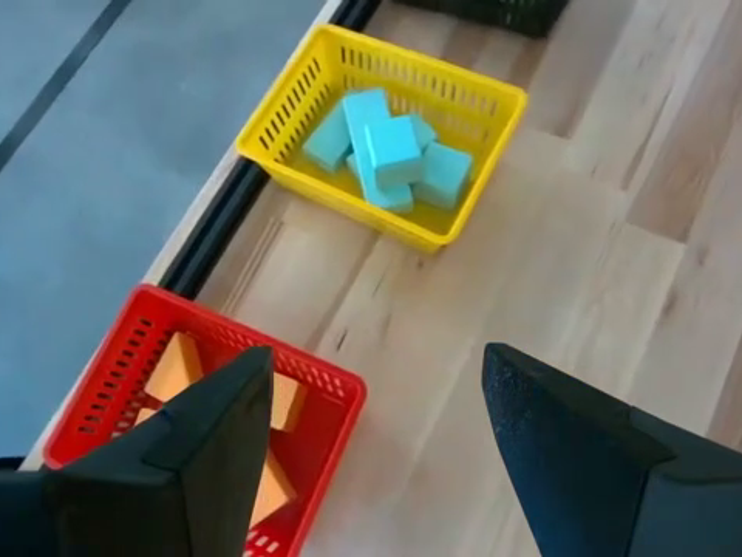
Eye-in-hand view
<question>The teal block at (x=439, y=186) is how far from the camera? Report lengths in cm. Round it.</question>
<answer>Maybe 32 centimeters.</answer>
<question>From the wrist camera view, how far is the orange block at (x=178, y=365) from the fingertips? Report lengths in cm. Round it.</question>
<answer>23 centimeters, roughly.</answer>
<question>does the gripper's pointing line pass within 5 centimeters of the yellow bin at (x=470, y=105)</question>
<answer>no</answer>
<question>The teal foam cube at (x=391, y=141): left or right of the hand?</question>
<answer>I'd say right.</answer>
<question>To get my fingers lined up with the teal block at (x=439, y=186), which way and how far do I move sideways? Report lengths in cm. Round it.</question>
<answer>Best guess: 5 centimeters to the right.</answer>
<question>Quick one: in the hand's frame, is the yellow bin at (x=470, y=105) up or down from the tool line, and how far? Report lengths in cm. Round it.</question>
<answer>The up/down offset of the yellow bin at (x=470, y=105) from the tool axis, in the gripper frame, is 5 centimeters up.</answer>
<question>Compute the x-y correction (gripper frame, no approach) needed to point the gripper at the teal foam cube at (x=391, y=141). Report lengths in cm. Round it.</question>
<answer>Go 2 centimeters to the right and 3 centimeters up.</answer>
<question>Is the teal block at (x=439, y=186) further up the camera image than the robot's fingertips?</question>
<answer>Yes.</answer>
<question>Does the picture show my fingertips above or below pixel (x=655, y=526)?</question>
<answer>The fingertips appear above pixel (x=655, y=526) in the picture.</answer>
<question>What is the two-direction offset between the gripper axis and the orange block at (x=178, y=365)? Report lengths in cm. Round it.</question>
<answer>To center the orange block at (x=178, y=365) on the tool axis, the gripper moves 11 centimeters to the left and 10 centimeters down.</answer>
